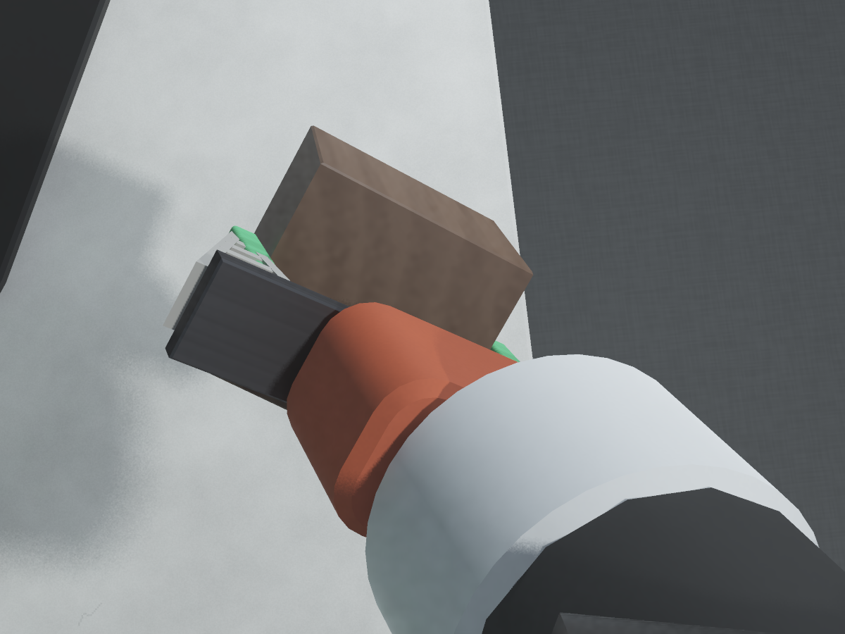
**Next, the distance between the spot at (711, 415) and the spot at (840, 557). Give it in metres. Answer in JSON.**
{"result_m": 0.18}

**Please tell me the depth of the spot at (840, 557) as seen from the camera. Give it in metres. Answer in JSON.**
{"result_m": 1.37}

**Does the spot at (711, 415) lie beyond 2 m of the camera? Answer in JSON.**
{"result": false}

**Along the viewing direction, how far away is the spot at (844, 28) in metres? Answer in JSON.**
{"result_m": 1.51}

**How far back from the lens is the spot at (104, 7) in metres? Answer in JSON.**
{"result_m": 0.69}

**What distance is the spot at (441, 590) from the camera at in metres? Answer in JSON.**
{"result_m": 0.22}

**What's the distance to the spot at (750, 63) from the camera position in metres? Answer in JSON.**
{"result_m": 1.50}

